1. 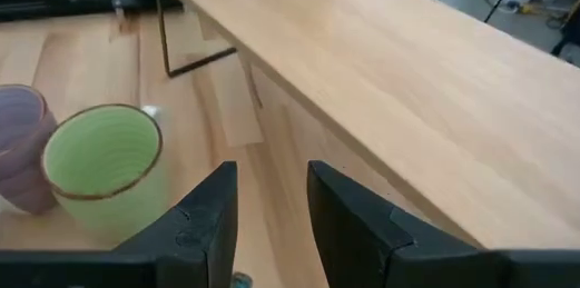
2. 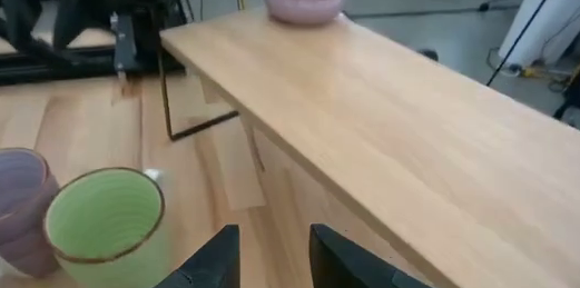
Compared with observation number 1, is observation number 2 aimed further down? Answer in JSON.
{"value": "no"}
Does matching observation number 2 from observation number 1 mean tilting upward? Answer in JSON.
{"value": "yes"}
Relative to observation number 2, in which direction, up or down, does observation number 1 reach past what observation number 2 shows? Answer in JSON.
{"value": "down"}
